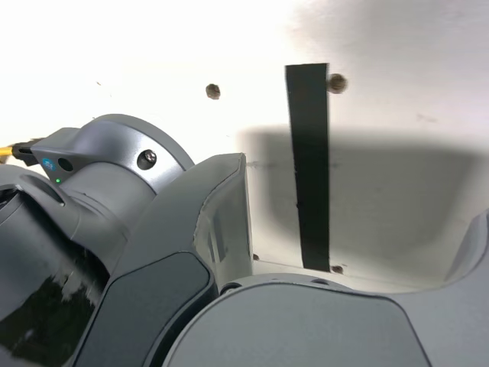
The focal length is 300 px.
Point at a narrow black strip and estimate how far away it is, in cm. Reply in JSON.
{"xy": [306, 79], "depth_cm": 14.2}
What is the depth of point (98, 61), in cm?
17.4
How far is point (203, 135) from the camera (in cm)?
18.2
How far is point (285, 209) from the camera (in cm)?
19.7
